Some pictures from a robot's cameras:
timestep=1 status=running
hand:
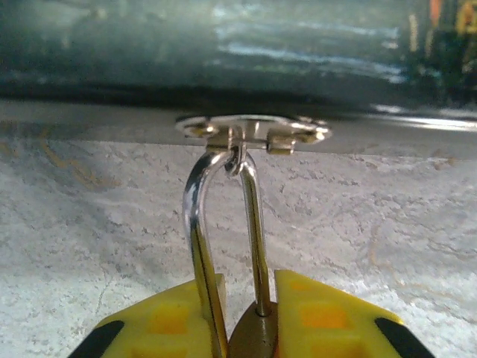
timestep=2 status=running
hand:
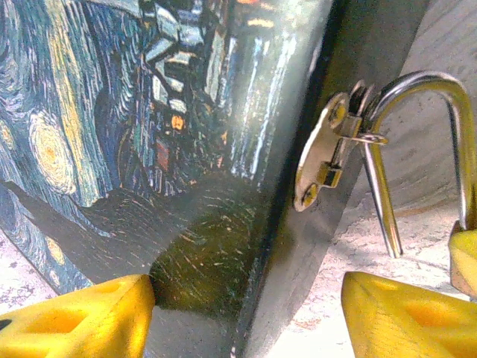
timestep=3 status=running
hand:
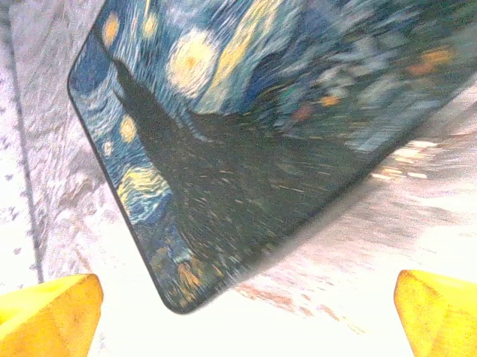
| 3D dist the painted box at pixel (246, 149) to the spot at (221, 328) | 0.167m |
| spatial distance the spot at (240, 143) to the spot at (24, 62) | 0.483m |
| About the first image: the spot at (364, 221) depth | 0.126m |
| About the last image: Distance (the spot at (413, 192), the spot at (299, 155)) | 0.092m |
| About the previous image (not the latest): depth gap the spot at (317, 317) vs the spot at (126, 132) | 0.086m |
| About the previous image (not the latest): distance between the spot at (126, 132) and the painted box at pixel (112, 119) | 0.006m |
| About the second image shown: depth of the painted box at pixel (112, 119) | 0.076m |
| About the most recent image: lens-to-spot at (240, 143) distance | 0.120m |
